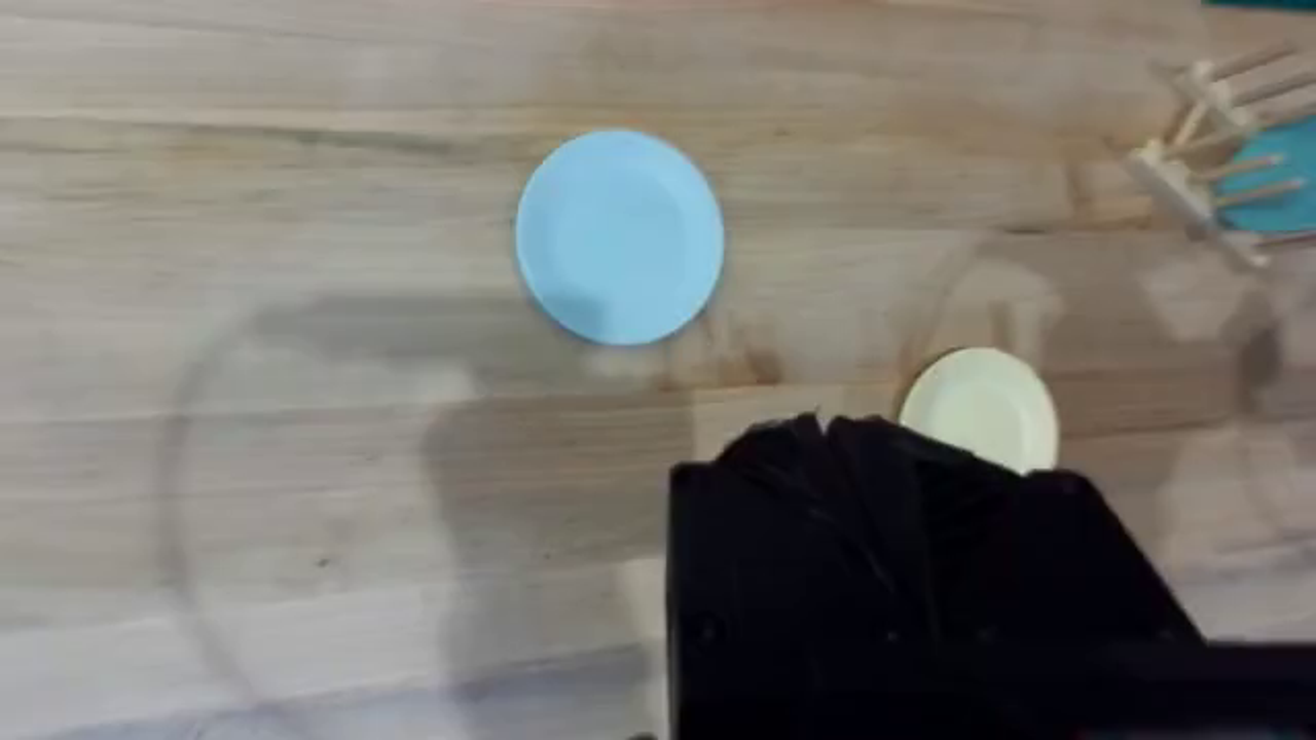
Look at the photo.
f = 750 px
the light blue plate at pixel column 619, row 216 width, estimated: 113 mm
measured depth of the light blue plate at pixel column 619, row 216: 409 mm
